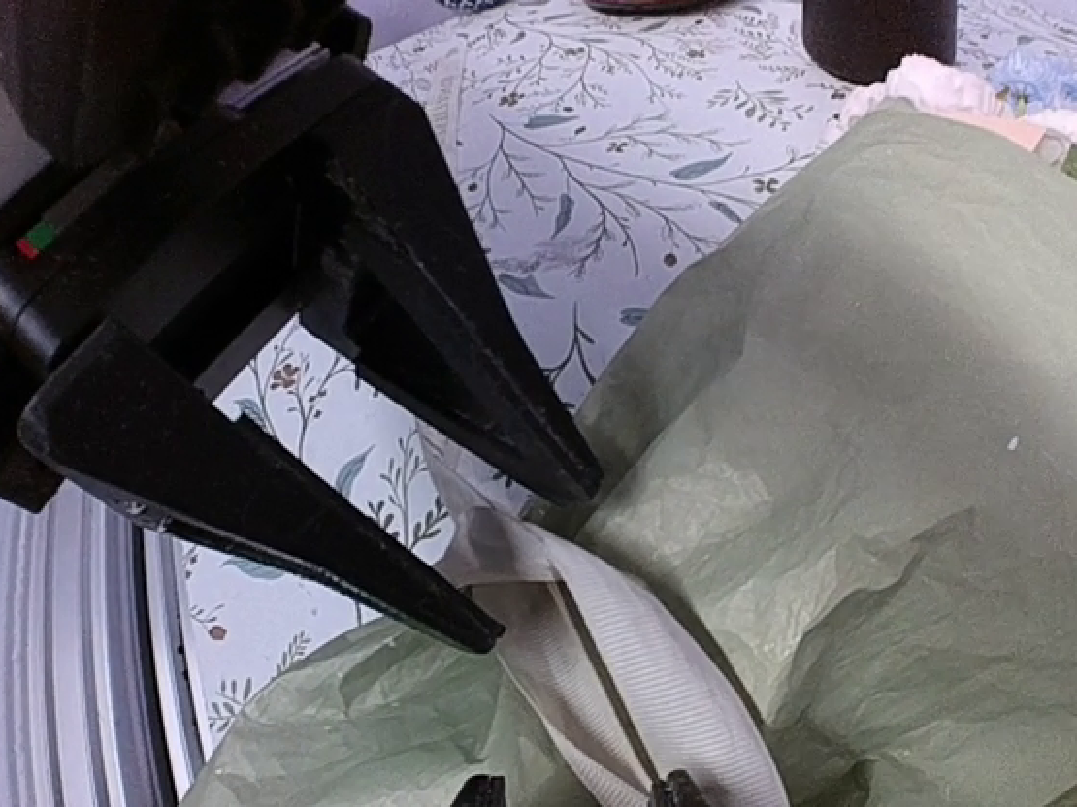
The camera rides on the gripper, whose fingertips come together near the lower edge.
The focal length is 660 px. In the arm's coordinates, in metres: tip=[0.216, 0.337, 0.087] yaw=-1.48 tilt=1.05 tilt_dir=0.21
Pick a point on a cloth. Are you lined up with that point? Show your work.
Cloth: pixel (889, 431)
Where the gripper would land if lowered straight down: (584, 802)
Gap right in the picture ≈ 0.060 m
Gap up in the picture ≈ 0.056 m
Picture right, in the arm's axes = (cos(yaw), sin(yaw)) = (cos(-1.48), sin(-1.48)) = (0.091, -0.996)
Picture up, in the arm's axes = (-sin(yaw), cos(yaw)) = (0.996, 0.091)
Move = gap right × picture right + gap up × picture up = 0.060 × (0.091, -0.996) + 0.056 × (0.996, 0.091) = (0.061, -0.055) m
Target = tip + move = (0.216, 0.337) + (0.061, -0.055) = (0.277, 0.282) m
Distance to move = √(0.061² + (-0.055)²) = 0.082 m
Lined up (within 0.02 m)? 0.082 ≥ 0.02, so no
